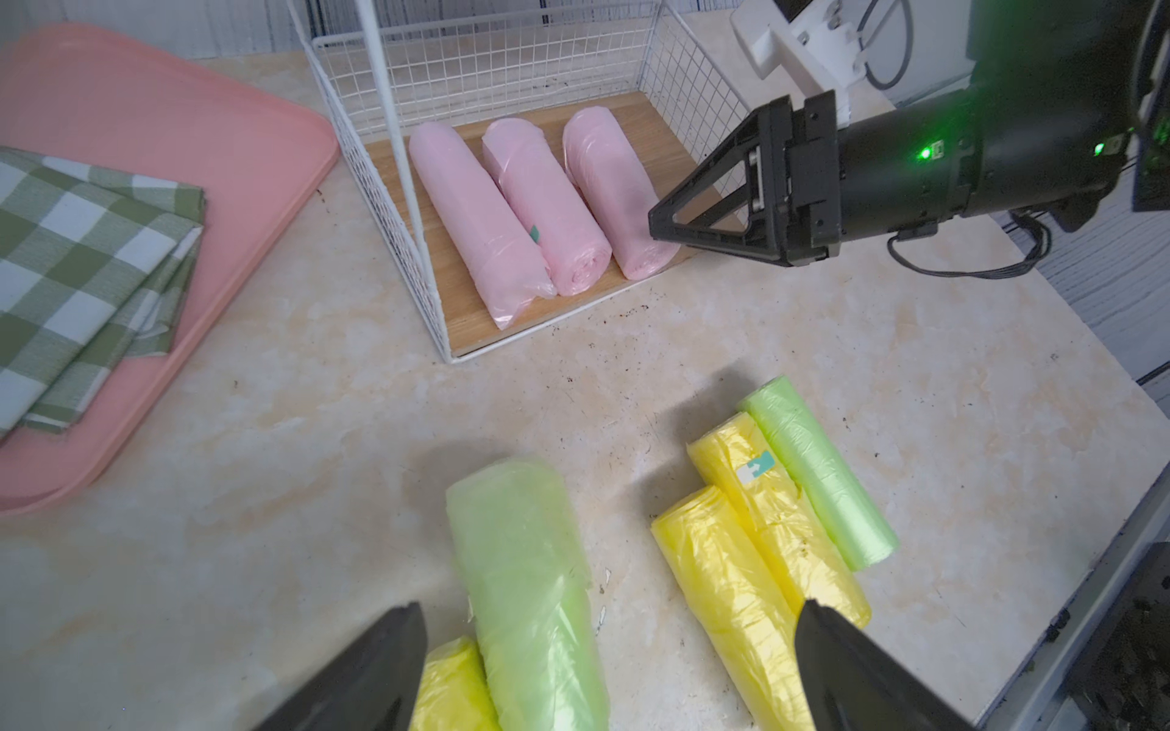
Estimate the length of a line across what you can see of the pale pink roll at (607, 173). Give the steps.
True size: about 13.1 cm
Endpoints: (574, 114), (660, 268)
Size in the image = sqrt((660 - 574)^2 + (268 - 114)^2) = 176 px
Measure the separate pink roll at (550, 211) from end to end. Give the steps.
True size: about 13.2 cm
Endpoints: (498, 120), (593, 284)
Size in the image = sqrt((593 - 498)^2 + (284 - 120)^2) = 190 px
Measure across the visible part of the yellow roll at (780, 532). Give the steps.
True size: about 4.4 cm
Endpoints: (757, 548), (814, 510)
Size in the image = sqrt((814 - 757)^2 + (548 - 510)^2) = 69 px
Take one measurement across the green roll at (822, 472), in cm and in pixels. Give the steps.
True size: about 3.5 cm
Endpoints: (800, 488), (843, 459)
Size in the image = sqrt((843 - 800)^2 + (488 - 459)^2) = 52 px
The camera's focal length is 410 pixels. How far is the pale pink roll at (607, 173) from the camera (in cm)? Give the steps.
Depth = focal length * true size / size in the image = 410 * 13.1 / 176 = 30.5 cm
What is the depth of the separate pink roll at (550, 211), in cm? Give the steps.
Depth = focal length * true size / size in the image = 410 * 13.2 / 190 = 28.5 cm
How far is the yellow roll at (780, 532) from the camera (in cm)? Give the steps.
Depth = focal length * true size / size in the image = 410 * 4.4 / 69 = 26.1 cm
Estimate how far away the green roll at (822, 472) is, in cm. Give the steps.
Depth = focal length * true size / size in the image = 410 * 3.5 / 52 = 27.6 cm
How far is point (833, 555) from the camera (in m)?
0.251
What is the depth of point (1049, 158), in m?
0.172
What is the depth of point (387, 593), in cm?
23.0
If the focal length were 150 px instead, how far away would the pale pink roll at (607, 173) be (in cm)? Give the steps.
Depth = focal length * true size / size in the image = 150 * 13.1 / 176 = 11.2 cm
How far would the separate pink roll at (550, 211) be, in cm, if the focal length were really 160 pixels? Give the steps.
Depth = focal length * true size / size in the image = 160 * 13.2 / 190 = 11.1 cm
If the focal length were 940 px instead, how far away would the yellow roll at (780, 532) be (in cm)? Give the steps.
Depth = focal length * true size / size in the image = 940 * 4.4 / 69 = 59.9 cm
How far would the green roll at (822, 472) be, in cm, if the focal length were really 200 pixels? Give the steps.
Depth = focal length * true size / size in the image = 200 * 3.5 / 52 = 13.5 cm
